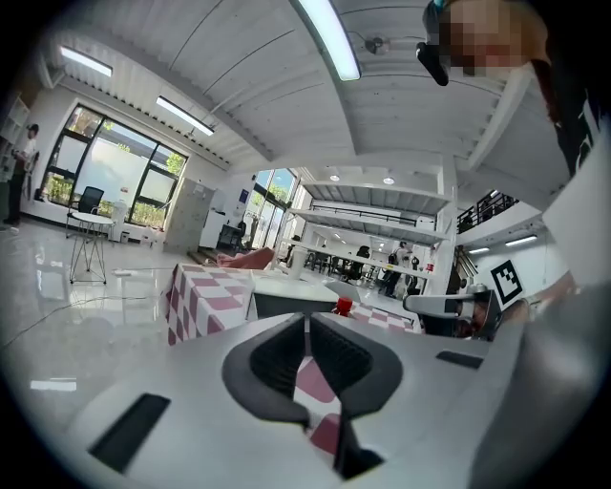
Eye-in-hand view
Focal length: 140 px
Q1. I'm trying to tell which is farther from the camera, the spot at (191, 273) or the spot at (193, 168).
A1. The spot at (193, 168).

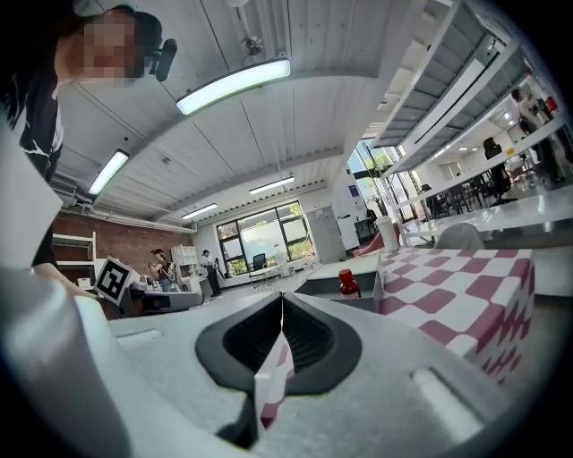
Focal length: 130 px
Q2. I'm trying to tell which is farther from the camera, the spot at (244, 168) or the spot at (359, 251).
A2. The spot at (244, 168).

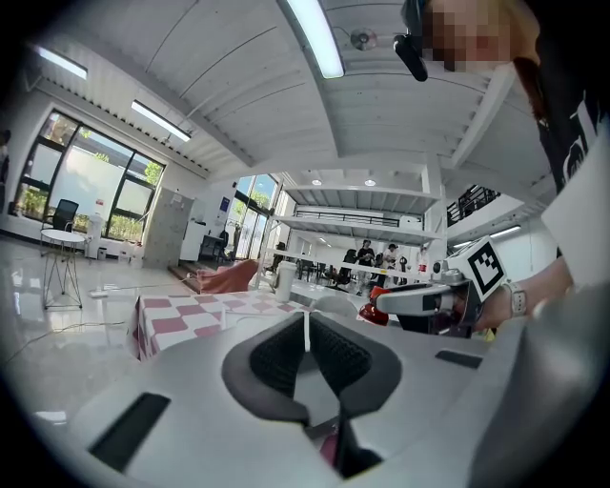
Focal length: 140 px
Q3. I'm trying to tell which is farther from the camera, the spot at (418, 195) or the spot at (396, 184).
A3. The spot at (396, 184).

